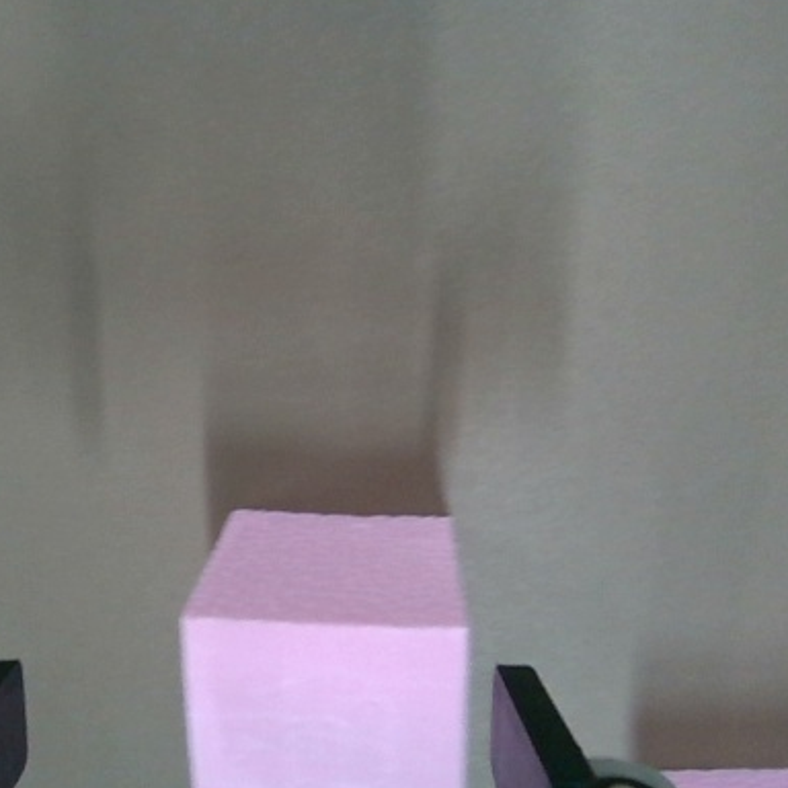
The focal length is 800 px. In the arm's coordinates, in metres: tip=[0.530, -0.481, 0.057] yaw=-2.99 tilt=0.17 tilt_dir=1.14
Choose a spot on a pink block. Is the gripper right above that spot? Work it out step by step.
Pink block: at (327, 641)
Where the gripper would land: (260, 699)
Offset right in the image ≈ 0.014 m
Offset up in the image ≈ 0.014 m
Image right, in the arm's axes = (cos(yaw), sin(yaw)) = (cos(-2.99), sin(-2.99)) = (-0.989, -0.151)
Image up, in the arm's axes = (-sin(yaw), cos(yaw)) = (0.151, -0.989)
Move = offset right · image right + offset up · image up = 0.014 · (-0.989, -0.151) + 0.014 · (0.151, -0.989) = (-0.012, -0.016) m
Target = tip + move = (0.530, -0.481) + (-0.012, -0.016) = (0.518, -0.497) m
Length of the move = √((-0.012)² + (-0.016)²) = 0.02000 m
Lined up (within 0.02 m)? 0.02000 ≥ 0.02, so no
